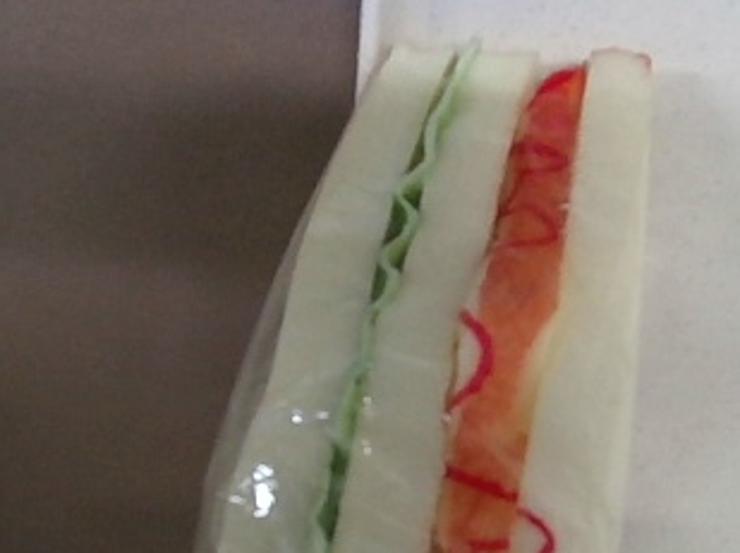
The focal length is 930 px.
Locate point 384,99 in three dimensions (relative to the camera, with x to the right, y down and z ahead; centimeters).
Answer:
(0.3, -2.9, 15.5)

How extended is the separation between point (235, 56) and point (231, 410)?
75 mm

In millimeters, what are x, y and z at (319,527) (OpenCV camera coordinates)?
(-6, 31, 113)

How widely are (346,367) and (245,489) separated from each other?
20mm

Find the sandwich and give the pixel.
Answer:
(449, 499)

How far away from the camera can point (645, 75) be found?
154mm

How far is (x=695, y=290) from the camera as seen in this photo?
0.18m

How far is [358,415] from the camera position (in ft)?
0.39

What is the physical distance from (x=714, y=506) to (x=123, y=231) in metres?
0.14

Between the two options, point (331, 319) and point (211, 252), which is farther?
point (211, 252)

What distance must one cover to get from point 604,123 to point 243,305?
9.3 cm

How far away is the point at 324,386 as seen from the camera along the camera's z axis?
123 millimetres

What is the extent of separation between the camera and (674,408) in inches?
7.28

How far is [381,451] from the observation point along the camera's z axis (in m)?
0.12

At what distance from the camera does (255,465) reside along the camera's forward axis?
0.386ft

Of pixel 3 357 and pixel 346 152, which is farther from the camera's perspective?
pixel 3 357

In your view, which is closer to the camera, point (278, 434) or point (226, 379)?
point (278, 434)

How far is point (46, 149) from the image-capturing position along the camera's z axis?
208mm
